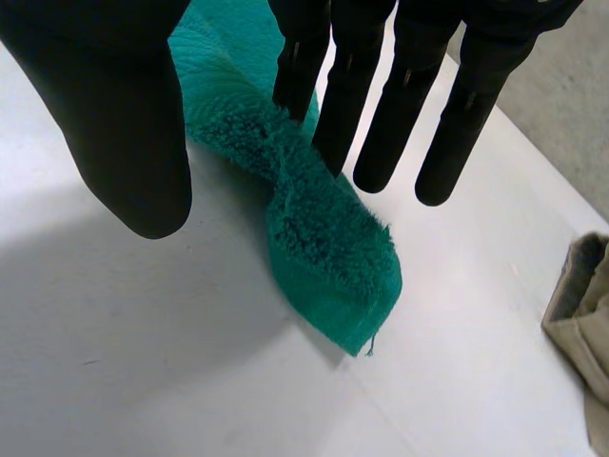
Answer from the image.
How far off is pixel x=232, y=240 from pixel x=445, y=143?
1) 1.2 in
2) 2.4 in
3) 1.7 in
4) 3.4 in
4)

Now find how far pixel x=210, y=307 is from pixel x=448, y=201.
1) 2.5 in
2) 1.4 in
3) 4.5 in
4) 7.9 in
4)

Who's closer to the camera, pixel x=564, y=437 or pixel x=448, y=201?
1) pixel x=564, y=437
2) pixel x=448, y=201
1)

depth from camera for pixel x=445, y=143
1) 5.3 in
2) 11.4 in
1)

